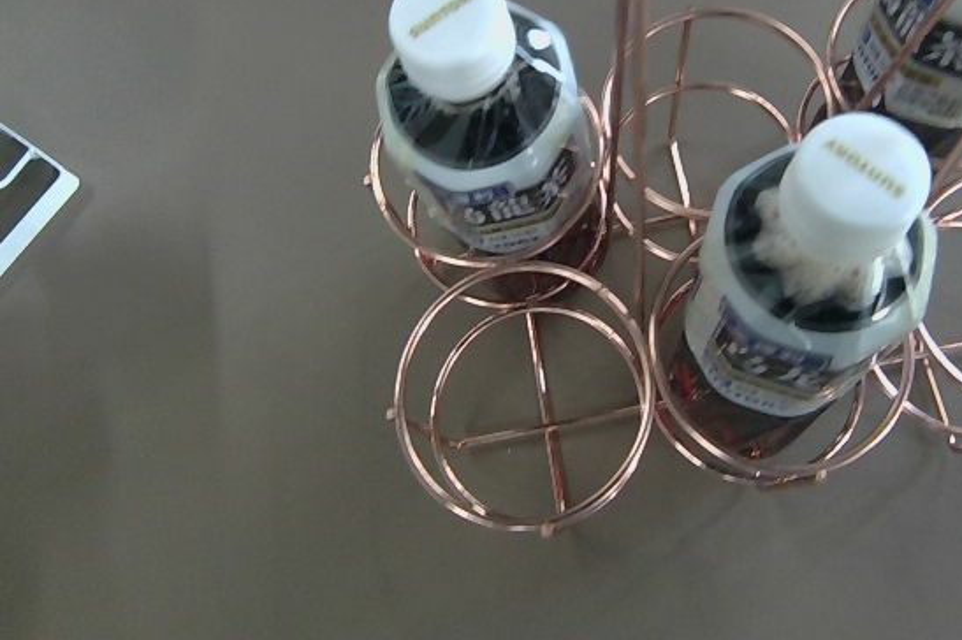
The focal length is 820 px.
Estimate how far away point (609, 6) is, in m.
0.458
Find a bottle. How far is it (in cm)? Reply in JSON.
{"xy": [818, 236], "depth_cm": 18.7}
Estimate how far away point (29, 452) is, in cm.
39.0
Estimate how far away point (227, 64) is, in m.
0.459
